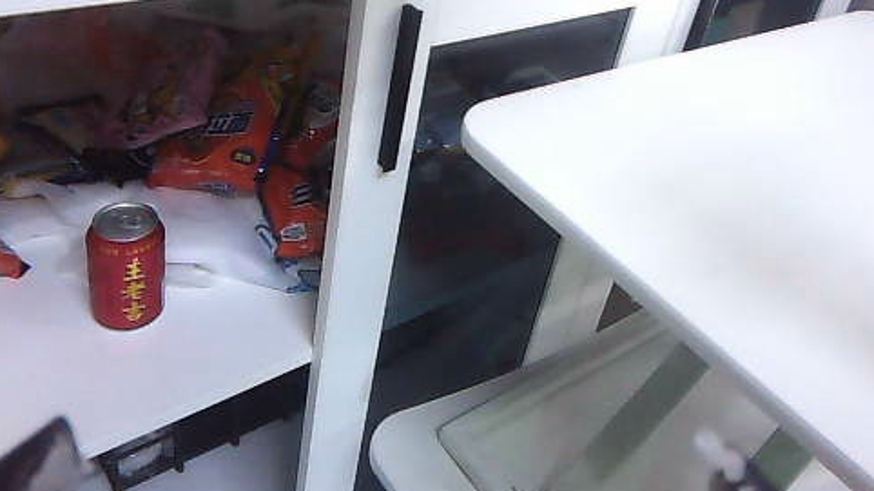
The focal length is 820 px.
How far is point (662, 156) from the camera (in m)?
0.66
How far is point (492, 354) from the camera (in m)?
1.01
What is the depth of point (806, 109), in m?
0.78
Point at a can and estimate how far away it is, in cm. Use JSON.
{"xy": [126, 265], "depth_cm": 73.8}
